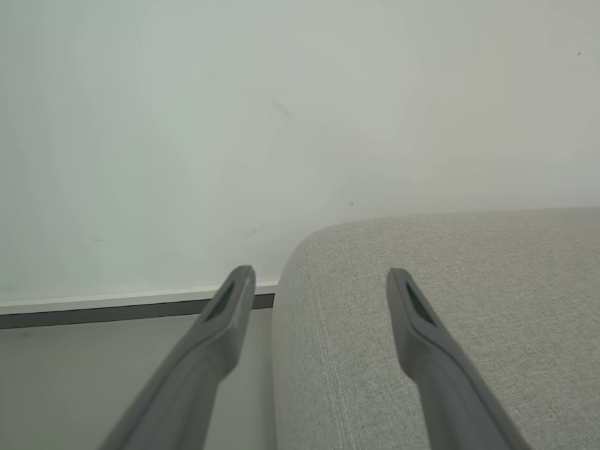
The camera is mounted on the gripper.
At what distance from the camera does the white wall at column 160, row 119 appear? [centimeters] Approx. 56.3 centimeters
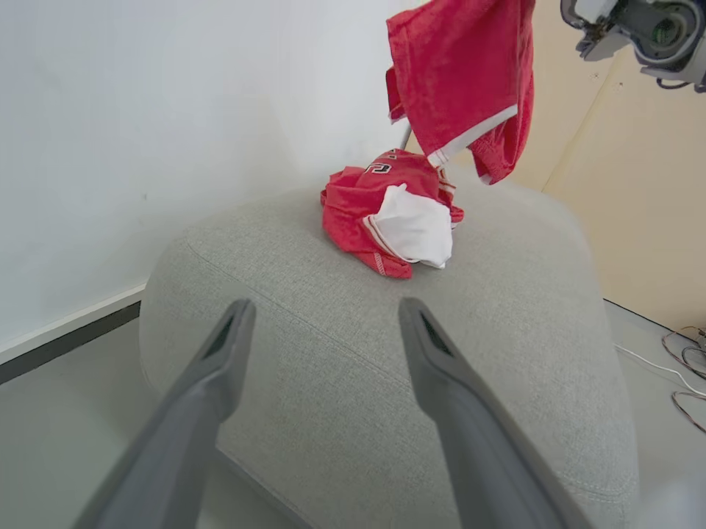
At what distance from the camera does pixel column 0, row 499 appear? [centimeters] Approx. 36.3 centimeters
